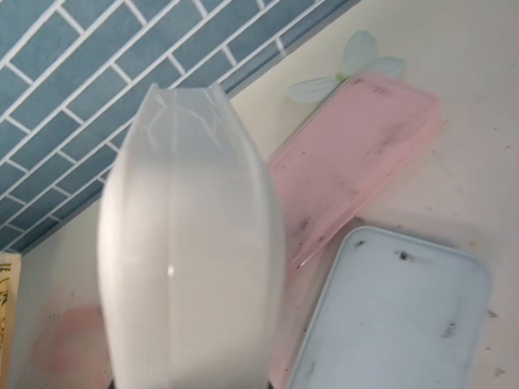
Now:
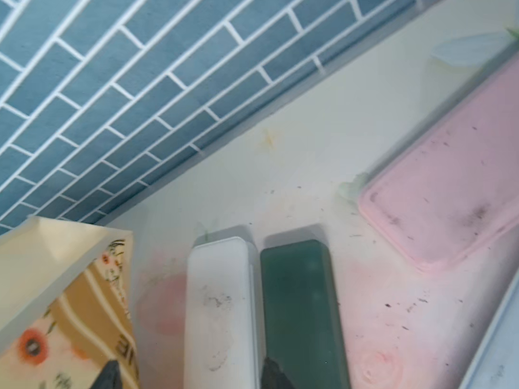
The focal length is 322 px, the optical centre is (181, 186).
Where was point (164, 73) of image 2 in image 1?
[58, 108]
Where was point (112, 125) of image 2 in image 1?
[12, 159]
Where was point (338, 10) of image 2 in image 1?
[214, 56]
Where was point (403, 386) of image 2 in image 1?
out of view
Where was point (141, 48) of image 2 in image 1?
[31, 84]
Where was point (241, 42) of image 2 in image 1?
[130, 82]
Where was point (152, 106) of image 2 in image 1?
[51, 140]
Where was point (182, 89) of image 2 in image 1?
[80, 124]
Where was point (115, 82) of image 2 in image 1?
[9, 116]
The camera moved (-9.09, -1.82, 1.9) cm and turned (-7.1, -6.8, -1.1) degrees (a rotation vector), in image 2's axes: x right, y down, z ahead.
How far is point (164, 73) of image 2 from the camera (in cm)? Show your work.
Same point in image 1: (58, 108)
Lens distortion: small, but non-square pixels can throw off triangulation
Estimated depth ≈ 43.5 cm
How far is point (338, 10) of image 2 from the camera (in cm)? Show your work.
Same point in image 1: (214, 56)
Lens distortion: small, but non-square pixels can throw off triangulation
Estimated depth ≈ 37.5 cm
